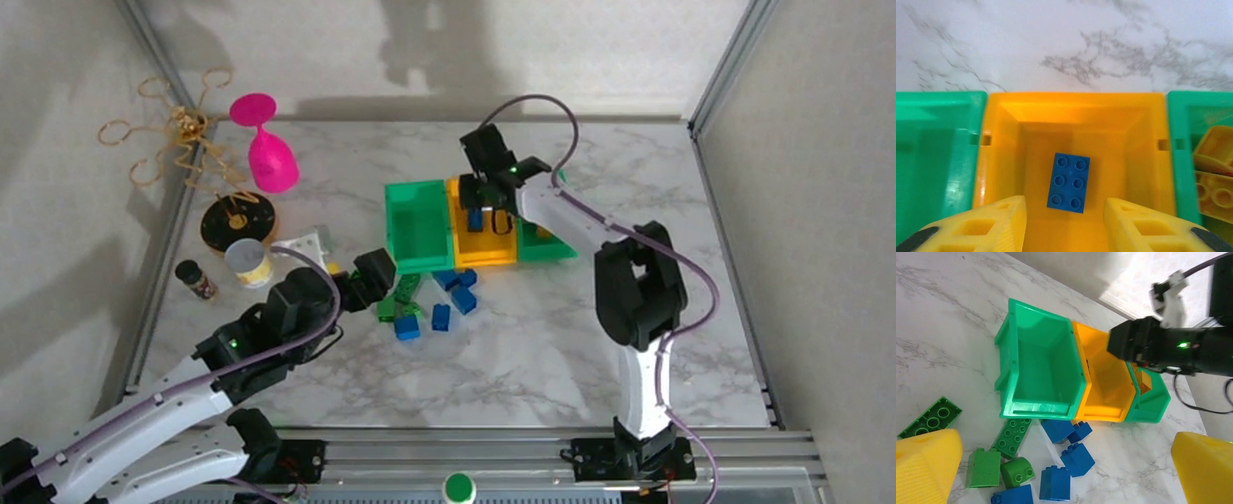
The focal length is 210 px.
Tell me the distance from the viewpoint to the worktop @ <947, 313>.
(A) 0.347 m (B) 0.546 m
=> (A)
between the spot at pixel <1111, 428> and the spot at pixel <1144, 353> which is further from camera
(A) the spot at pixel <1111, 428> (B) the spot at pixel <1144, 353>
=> (A)
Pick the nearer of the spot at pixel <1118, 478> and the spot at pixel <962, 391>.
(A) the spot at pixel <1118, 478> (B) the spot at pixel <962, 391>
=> (B)
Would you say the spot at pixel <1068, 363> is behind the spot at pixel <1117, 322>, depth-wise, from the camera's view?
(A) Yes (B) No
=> (B)
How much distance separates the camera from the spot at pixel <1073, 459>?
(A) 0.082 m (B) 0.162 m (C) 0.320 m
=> (C)
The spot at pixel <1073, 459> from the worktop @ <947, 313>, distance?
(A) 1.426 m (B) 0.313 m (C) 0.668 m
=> (B)
